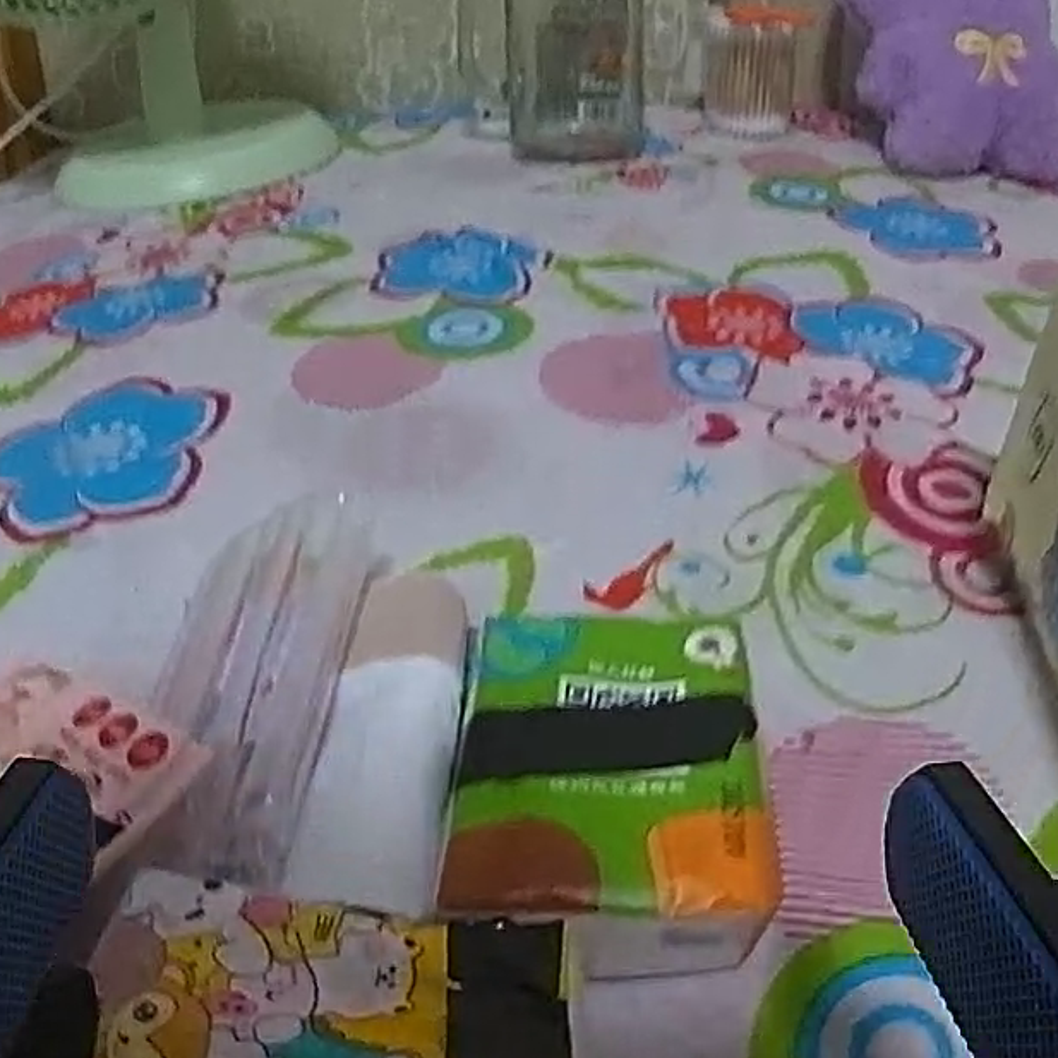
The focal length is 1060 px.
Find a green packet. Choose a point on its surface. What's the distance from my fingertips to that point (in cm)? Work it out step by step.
Where the fingertips would meet: at (495, 774), depth ≈ 12.9 cm
Green packet: at (662, 866), depth ≈ 15.4 cm
Forward = object depth - fingertip depth = 15.4 - 12.9 = 2.5 cm
Right of the fingertips ≈ 2.6 cm
Down from the fingertips ≈ 2.3 cm
Distance = √(forward² + right² + down²) = √(2.5² + 2.6² + 2.3²) = 4.3 cm
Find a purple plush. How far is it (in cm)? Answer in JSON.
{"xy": [967, 78], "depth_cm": 50.7}
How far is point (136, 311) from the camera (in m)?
0.415
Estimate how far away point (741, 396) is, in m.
0.329
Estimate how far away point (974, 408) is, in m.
0.316
